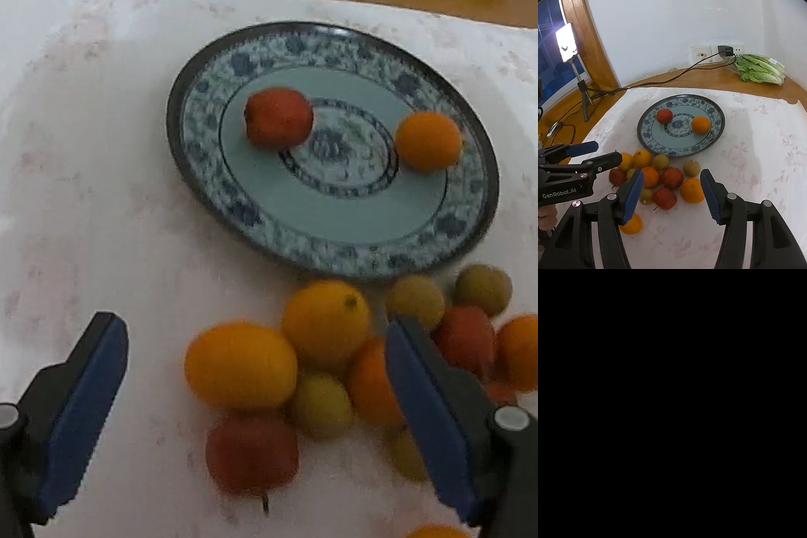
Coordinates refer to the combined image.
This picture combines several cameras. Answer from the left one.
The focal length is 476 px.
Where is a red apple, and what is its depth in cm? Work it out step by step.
Location: (276, 117)
Edge pixels: (244, 119), (313, 119)
Span in pixels = 313 - 244 = 69 px
Real span ≈ 3.2 cm
Depth = focal length * real span / span in pixels = 476 * 3.2 / 69 = 22.1 cm
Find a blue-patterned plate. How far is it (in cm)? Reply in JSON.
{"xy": [354, 253], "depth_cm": 20.2}
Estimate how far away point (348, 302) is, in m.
0.156
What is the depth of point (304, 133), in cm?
22.3
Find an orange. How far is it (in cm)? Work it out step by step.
Location: (428, 142)
Edge pixels: (428, 110), (428, 174)
Span in pixels = 174 - 110 = 64 px
Real span ≈ 3.2 cm
Depth = focal length * real span / span in pixels = 476 * 3.2 / 64 = 23.8 cm
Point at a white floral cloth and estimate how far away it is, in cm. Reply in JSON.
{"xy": [2, 212], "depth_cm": 19.5}
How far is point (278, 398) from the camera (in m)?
0.148
